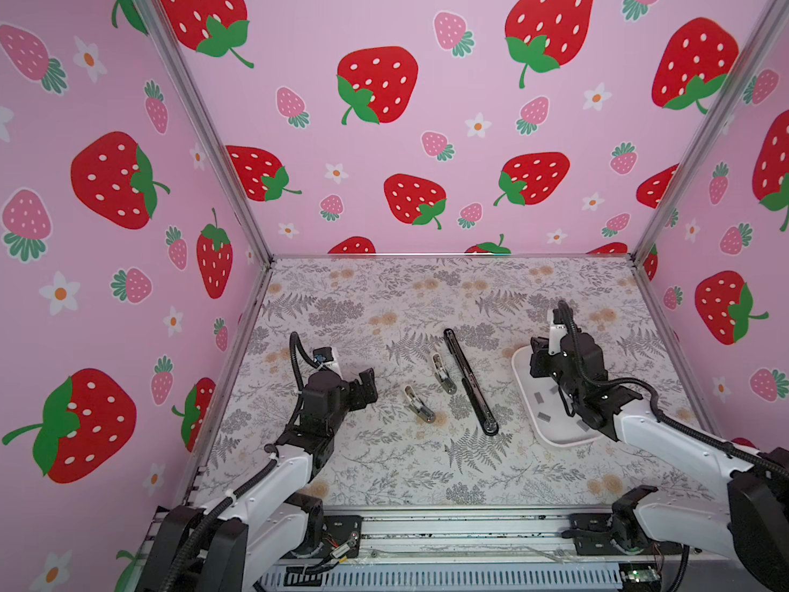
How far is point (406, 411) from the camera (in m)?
0.918
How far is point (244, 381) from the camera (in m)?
0.970
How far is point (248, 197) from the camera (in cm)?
110.2
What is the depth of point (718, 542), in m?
0.503
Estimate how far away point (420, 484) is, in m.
0.819
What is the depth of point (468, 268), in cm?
121.2
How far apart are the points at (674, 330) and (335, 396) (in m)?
0.960
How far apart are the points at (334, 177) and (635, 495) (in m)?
0.994
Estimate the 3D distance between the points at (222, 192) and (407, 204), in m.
0.494
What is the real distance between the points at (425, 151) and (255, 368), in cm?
70.6
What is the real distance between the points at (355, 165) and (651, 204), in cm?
84.8
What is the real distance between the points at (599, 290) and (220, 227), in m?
1.070
